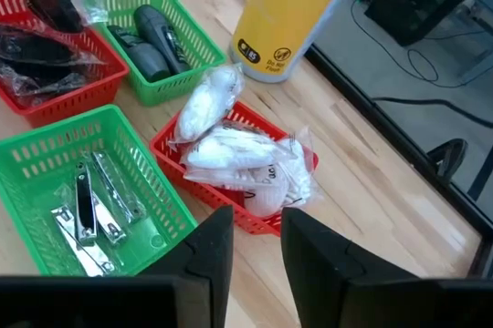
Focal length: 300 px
Looking at the image, is the green basket seen at column 29, row 160 situated on the gripper's left or right? Answer: left
What distance is the red basket seen at column 49, row 110 from the robot's fingertips? Answer: 24.5 cm
